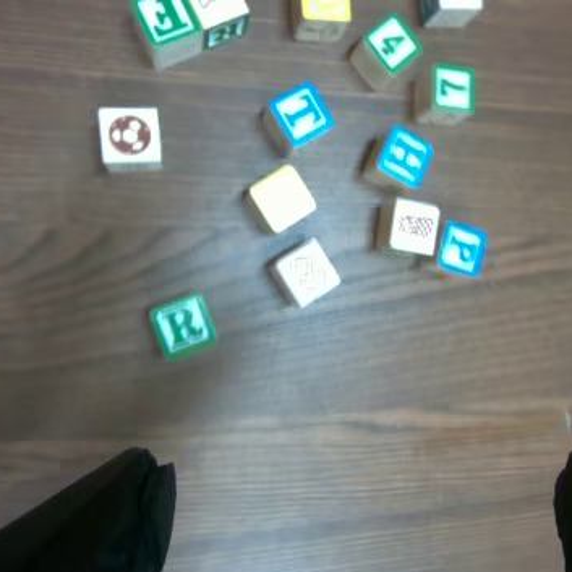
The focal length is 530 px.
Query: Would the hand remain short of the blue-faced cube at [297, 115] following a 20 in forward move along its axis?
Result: no
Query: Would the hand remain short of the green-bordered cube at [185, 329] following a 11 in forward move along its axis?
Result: no
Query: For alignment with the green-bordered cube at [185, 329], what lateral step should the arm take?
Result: left by 9.0 cm
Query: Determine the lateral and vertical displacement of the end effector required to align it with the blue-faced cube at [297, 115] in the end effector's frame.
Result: left by 2.8 cm / up by 3.0 cm
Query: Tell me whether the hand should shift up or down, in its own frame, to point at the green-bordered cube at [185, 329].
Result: down
